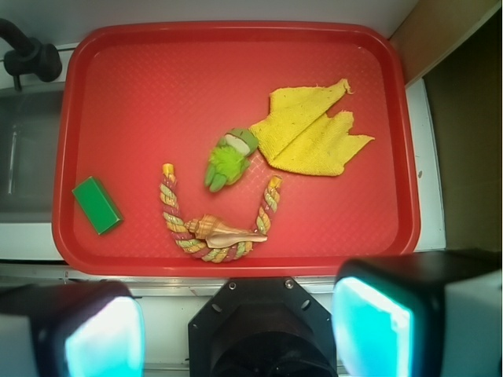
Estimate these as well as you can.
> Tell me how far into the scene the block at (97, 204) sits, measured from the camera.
It's 11.0 inches away.
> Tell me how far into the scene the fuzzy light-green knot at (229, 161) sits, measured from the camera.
It's 10.3 inches away.
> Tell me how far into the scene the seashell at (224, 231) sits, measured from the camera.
It's 10.4 inches away.
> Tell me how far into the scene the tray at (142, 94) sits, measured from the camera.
It's 12.0 inches away.
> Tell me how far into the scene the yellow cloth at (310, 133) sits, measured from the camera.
It's 11.5 inches away.
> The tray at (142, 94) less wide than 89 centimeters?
Yes.
